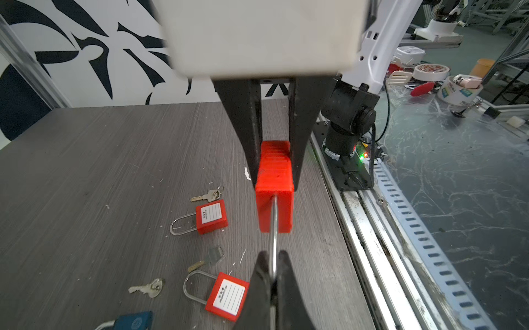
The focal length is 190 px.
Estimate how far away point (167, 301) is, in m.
0.235
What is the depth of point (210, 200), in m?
0.332
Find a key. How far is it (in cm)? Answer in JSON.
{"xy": [215, 253], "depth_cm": 27.2}
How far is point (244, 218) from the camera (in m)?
0.313
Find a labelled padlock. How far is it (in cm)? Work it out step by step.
Location: (212, 219)
Opposite edges: (169, 228), (225, 212)
Apparent span = sqrt((225 - 169)**2 + (228 - 212)**2) = 58 px
Actual span ~ 9.6 cm
Depth = focal length * actual span / apparent span = 190 * 9.6 / 58 = 31.4 cm
